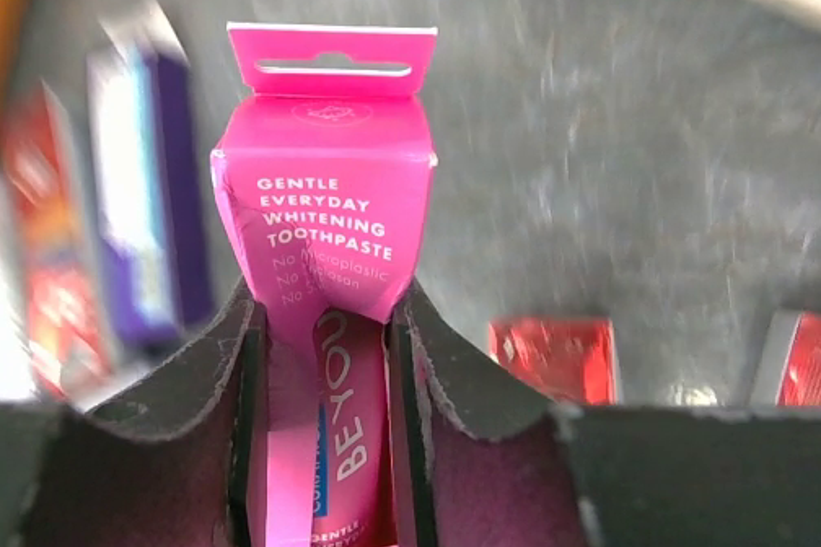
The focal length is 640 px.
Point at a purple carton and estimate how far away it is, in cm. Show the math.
Location: (147, 184)
Opposite edges: (97, 177), (195, 167)
Apparent size = √((195 − 97)² + (177 − 167)²) = 99 px
Actual size ≈ 6.5 cm
Distance from the camera = focal length × actual size / apparent size = 640 × 6.5 / 99 = 42.0 cm
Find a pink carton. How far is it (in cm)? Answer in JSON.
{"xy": [321, 160], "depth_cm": 10.7}
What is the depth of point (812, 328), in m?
0.250
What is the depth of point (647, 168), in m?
0.322
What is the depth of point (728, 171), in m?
0.307
